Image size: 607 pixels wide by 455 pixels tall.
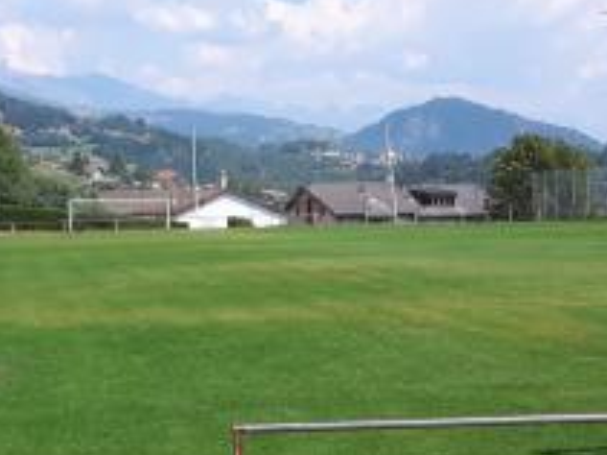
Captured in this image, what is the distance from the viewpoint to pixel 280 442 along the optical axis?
43.9ft

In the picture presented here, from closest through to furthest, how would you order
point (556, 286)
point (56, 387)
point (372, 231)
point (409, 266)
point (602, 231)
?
1. point (56, 387)
2. point (556, 286)
3. point (409, 266)
4. point (602, 231)
5. point (372, 231)

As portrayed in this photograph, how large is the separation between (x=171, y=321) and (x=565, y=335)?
7126 millimetres

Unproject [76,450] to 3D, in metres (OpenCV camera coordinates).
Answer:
(-2.32, 2.28, 12.99)

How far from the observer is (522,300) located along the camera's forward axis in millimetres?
25283

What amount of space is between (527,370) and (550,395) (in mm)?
1807

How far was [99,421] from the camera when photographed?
1438 cm

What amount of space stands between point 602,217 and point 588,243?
27.8 m

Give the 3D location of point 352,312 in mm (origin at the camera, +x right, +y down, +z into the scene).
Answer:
(896, 1579, 24056)

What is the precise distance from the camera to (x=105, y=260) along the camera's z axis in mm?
42404

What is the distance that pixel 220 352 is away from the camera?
62.9ft

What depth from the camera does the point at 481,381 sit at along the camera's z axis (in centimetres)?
1611

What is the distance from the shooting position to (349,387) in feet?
52.7

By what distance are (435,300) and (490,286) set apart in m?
3.40

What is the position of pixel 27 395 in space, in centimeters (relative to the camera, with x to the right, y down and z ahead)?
(-347, 212, 1600)

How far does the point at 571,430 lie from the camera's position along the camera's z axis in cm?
1358

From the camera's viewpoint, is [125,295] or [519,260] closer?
[125,295]

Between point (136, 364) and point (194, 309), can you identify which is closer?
point (136, 364)

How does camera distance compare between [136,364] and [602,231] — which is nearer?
[136,364]

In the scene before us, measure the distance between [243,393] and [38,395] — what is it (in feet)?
8.46

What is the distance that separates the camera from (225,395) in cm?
1572

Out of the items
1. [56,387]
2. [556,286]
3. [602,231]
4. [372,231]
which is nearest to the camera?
[56,387]

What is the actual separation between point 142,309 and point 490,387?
1114cm
